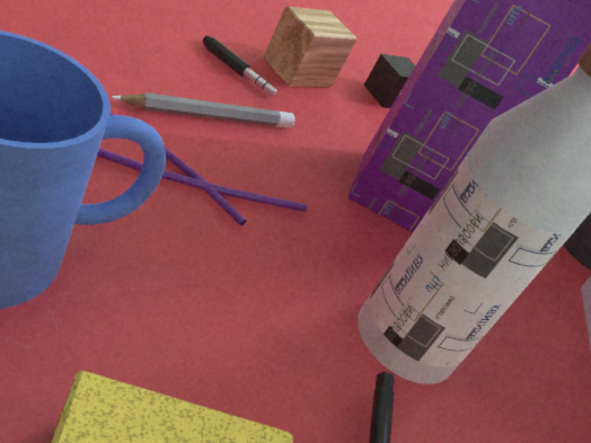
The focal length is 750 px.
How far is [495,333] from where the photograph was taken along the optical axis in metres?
0.458

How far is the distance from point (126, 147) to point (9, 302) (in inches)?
5.70

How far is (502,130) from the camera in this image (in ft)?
1.090

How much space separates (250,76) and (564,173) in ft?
0.972

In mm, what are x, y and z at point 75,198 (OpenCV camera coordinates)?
(-90, -9, 310)

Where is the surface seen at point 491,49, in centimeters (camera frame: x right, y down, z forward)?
(11.1, -9.8, 42.6)

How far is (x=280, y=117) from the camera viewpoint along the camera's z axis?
525mm

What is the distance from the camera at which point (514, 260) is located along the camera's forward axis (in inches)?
13.48

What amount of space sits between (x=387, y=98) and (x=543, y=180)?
0.317 meters

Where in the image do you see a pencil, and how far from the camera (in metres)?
(208,109), 0.496 metres

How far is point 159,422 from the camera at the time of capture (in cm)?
27.1

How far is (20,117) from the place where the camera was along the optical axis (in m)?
0.342

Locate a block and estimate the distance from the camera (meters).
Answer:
(388, 78), 0.620 meters

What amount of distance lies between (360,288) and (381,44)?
14.44 inches

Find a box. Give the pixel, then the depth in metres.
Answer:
[483,70], 0.433 metres

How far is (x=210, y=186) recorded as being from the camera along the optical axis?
0.441 m

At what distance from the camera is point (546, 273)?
538 mm
